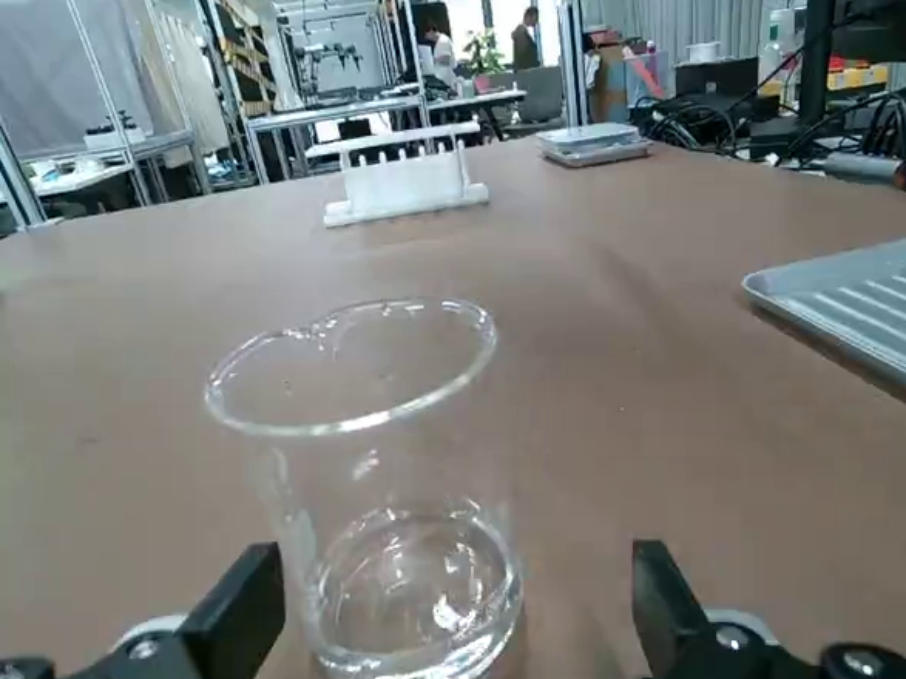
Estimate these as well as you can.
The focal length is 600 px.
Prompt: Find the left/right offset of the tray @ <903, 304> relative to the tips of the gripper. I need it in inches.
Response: 9.7 inches right, roughly.

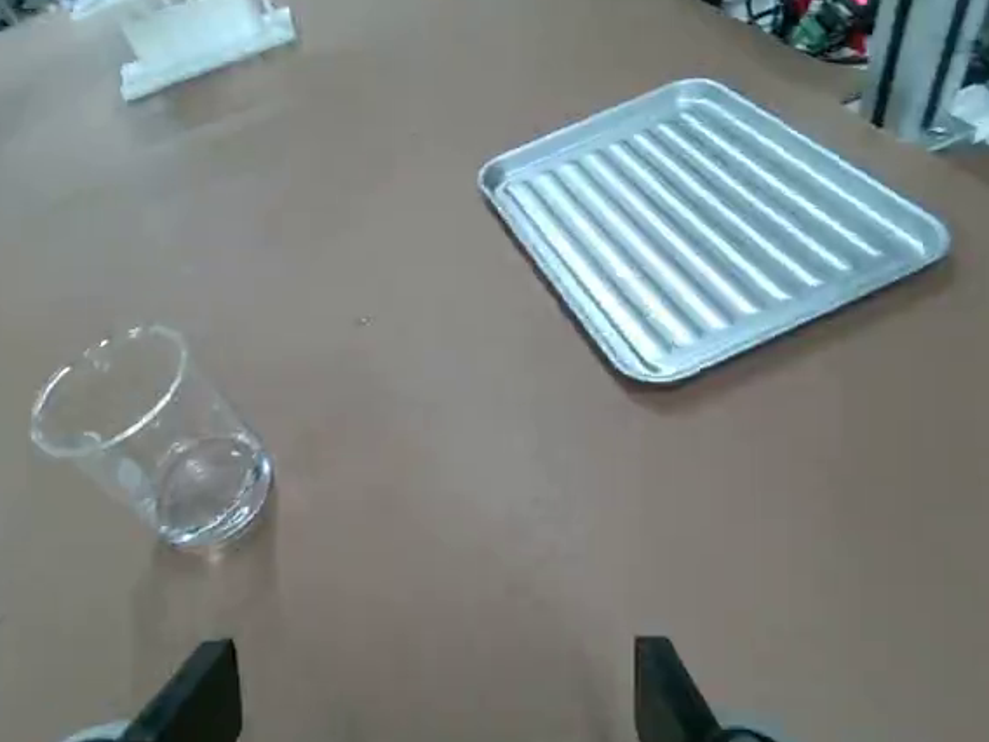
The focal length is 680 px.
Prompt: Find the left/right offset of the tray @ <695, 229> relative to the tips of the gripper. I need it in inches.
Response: 5.6 inches right, roughly.

